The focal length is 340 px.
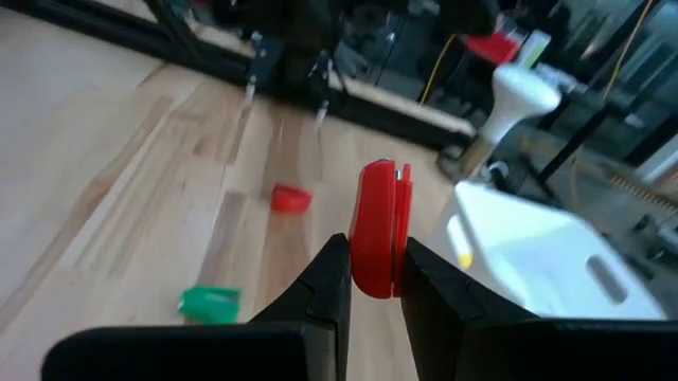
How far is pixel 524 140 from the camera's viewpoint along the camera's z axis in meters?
3.609

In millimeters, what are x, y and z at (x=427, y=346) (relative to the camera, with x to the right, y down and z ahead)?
(18, 34, 75)

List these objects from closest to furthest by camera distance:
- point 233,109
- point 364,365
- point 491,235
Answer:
point 364,365
point 491,235
point 233,109

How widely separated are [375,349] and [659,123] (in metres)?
4.802

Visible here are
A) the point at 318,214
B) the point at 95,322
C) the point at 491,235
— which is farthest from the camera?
the point at 491,235

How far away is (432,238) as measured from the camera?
368 millimetres

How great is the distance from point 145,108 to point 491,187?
19.24 inches

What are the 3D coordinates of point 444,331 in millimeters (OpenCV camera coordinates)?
(19, 27, 65)

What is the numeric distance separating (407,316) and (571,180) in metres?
3.854

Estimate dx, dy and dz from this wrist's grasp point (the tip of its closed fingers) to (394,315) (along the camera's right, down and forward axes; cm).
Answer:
(3.2, 9.1, 19.0)

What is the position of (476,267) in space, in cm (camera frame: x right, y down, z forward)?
(10.9, 6.3, 28.5)

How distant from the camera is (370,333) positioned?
27.7cm

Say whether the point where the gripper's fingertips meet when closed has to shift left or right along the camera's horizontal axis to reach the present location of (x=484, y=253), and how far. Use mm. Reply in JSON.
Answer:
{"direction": "right", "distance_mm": 104}

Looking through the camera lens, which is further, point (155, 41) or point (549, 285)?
point (155, 41)

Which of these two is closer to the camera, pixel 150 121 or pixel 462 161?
pixel 150 121

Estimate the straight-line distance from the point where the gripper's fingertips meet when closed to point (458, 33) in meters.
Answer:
0.115

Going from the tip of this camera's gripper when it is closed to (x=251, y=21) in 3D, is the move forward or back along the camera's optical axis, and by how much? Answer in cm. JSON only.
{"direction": "forward", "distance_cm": 7.5}

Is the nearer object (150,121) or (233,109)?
(150,121)

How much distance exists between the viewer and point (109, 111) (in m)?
0.350

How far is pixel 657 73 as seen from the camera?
11.149 ft

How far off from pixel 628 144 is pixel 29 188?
4.962m

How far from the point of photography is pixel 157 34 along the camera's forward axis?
47.0cm

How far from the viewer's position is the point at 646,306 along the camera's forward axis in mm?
328

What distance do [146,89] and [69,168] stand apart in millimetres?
160

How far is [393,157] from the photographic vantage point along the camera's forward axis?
513 millimetres

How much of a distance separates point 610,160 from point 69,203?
16.117 feet

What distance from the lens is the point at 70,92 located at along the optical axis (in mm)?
348
